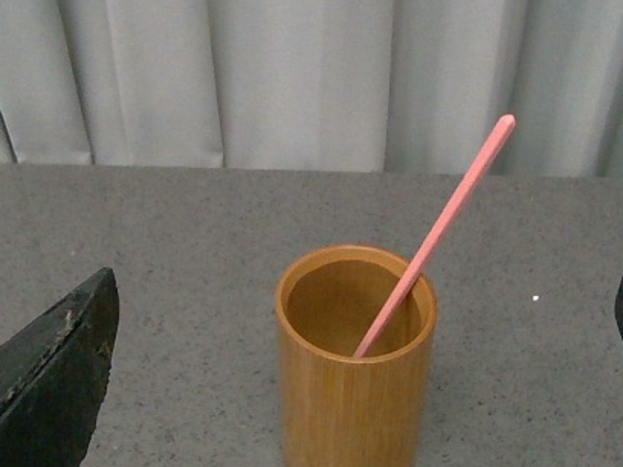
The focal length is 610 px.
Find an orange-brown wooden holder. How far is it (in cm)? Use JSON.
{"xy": [351, 411], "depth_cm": 29.4}
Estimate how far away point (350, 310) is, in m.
0.35
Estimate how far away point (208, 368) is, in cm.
42.4
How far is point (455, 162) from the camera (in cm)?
65.5
